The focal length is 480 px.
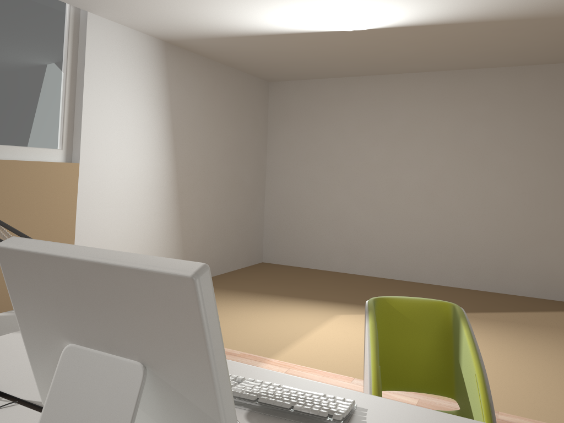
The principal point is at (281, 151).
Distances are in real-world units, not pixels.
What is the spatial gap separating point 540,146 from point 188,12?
4.11 m

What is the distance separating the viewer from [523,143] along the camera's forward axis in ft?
18.3

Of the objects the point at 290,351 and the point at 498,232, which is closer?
the point at 290,351

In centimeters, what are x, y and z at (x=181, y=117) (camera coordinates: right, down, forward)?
(-111, -38, 536)

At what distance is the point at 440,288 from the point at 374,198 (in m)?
1.36

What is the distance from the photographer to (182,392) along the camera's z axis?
2.55 ft

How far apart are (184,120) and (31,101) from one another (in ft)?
5.89

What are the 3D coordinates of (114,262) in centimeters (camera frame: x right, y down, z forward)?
(-26, 18, 76)

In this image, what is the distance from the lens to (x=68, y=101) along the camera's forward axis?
416 cm

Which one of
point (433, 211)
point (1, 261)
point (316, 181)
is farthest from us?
point (316, 181)

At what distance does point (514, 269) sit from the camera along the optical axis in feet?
18.1

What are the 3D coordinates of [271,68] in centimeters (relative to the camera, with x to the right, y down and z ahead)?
(-14, -107, 623)

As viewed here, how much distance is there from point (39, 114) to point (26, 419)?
331 centimetres

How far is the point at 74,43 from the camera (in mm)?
4210

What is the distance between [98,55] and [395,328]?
141 inches

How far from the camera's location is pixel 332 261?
6.53m

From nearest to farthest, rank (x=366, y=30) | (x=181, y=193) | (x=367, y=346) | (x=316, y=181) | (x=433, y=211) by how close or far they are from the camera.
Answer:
(x=367, y=346)
(x=366, y=30)
(x=181, y=193)
(x=433, y=211)
(x=316, y=181)

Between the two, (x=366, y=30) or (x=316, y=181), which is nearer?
(x=366, y=30)

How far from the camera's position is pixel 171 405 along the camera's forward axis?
2.63ft

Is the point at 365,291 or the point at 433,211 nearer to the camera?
the point at 365,291

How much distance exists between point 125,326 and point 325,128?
6.00 meters

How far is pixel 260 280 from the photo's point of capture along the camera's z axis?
19.0 ft

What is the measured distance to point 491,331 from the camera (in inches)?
163
